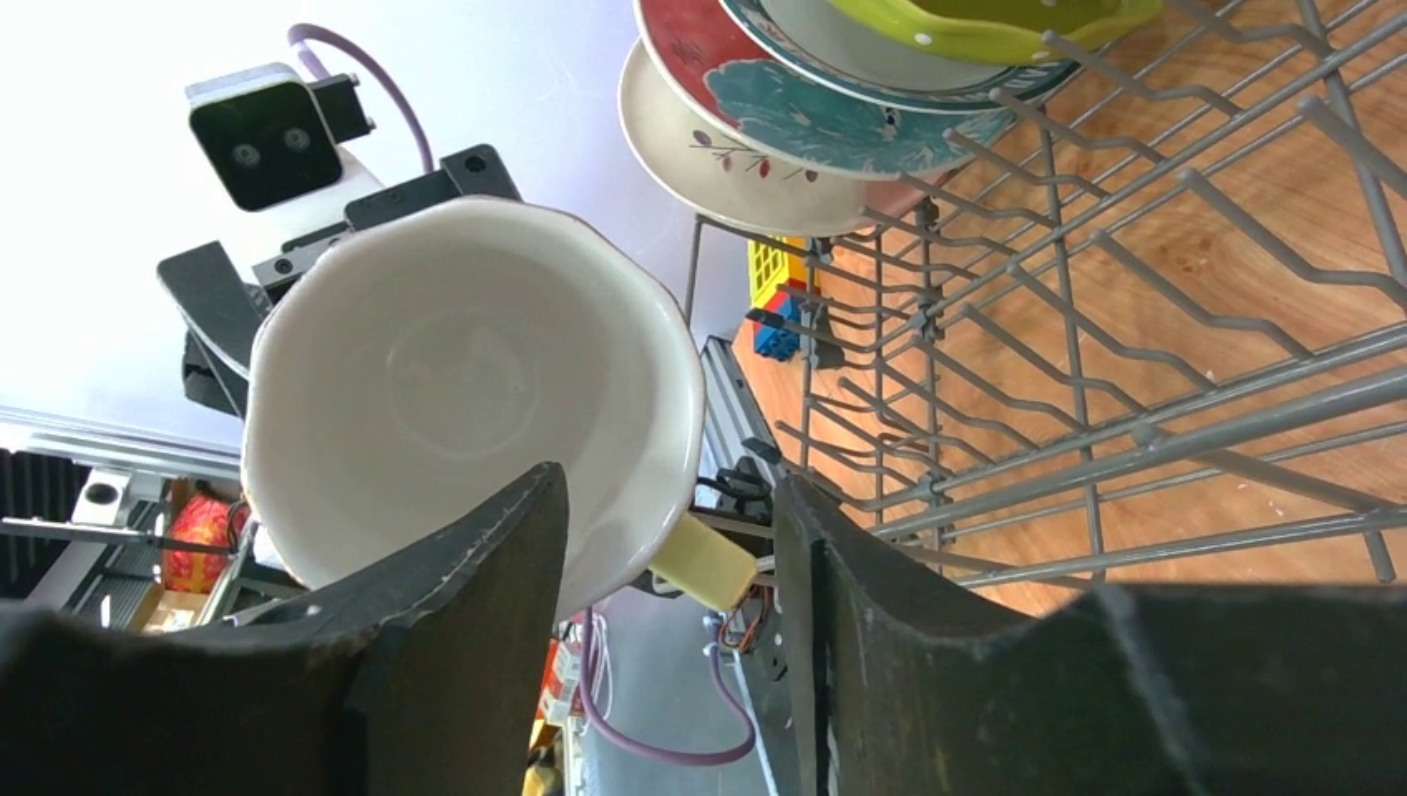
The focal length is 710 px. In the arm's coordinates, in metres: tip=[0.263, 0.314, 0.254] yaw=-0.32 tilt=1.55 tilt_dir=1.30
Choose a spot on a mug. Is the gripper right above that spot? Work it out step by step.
Mug: at (477, 352)
Where the gripper would land: (1333, 639)
Offset right in the picture ≈ -0.005 m
Offset up in the picture ≈ 0.022 m
Picture right, in the arm's axes = (cos(yaw), sin(yaw)) = (cos(-0.32), sin(-0.32)) = (0.949, -0.315)
Picture up, in the arm's axes = (-sin(yaw), cos(yaw)) = (0.315, 0.949)
Move = offset right × picture right + offset up × picture up = -0.005 × (0.949, -0.315) + 0.022 × (0.315, 0.949) = (0.002, 0.022) m
Goal = tip + move = (0.263, 0.314) + (0.002, 0.022) = (0.265, 0.336) m
Length of the move = √(0.002² + 0.022²) = 0.022 m
Lined up (within 0.02 m)? 0.022 ≥ 0.02, so no
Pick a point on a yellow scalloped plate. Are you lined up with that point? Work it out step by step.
Yellow scalloped plate: at (984, 32)
Where the gripper would land: (1333, 639)
Offset right in the picture ≈ 0.047 m (as if seen from straight overhead; perspective puts the point's pixel left of the landing spot)
Offset up in the picture ≈ 0.202 m
Picture right, in the arm's axes = (cos(yaw), sin(yaw)) = (cos(-0.32), sin(-0.32)) = (0.949, -0.315)
Picture up, in the arm's axes = (-sin(yaw), cos(yaw)) = (0.315, 0.949)
Move = offset right × picture right + offset up × picture up = 0.047 × (0.949, -0.315) + 0.202 × (0.315, 0.949) = (0.108, 0.177) m
Goal = tip + move = (0.263, 0.314) + (0.108, 0.177) = (0.371, 0.491) m
Length of the move = √(0.108² + 0.177²) = 0.207 m
Lined up (within 0.02 m)? 0.207 ≥ 0.02, so no
